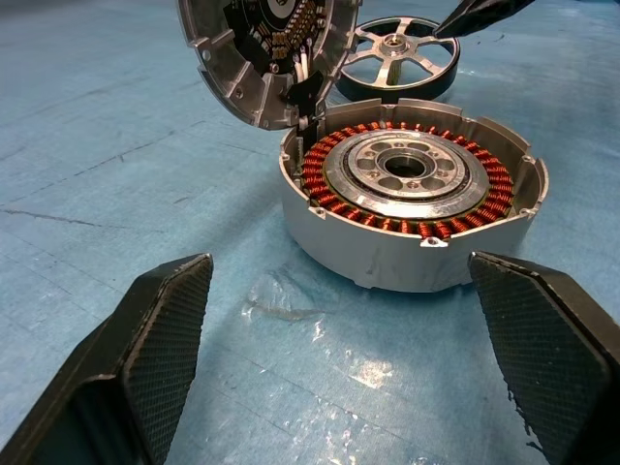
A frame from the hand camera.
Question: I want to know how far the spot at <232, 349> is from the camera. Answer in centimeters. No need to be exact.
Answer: 12 centimeters

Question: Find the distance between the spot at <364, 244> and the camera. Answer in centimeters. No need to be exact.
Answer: 11 centimeters

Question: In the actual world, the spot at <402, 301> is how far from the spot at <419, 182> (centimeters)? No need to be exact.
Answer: 4 centimeters

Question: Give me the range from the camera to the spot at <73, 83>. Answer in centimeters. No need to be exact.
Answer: 27 centimeters

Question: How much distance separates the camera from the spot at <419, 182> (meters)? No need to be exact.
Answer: 0.13 meters

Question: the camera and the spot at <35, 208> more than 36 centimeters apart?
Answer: No

